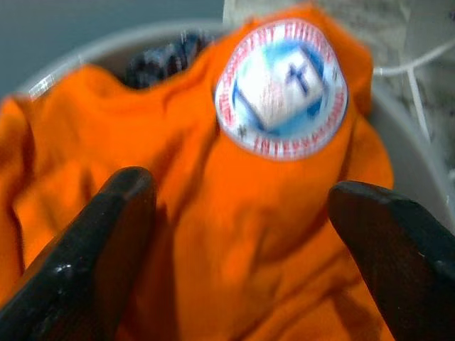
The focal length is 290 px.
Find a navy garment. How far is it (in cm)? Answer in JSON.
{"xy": [153, 65], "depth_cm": 21.7}
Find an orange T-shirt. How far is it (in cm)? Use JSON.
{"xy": [249, 262], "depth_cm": 10.8}
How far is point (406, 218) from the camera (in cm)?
6.8
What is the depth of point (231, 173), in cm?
12.8
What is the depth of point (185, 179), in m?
0.12
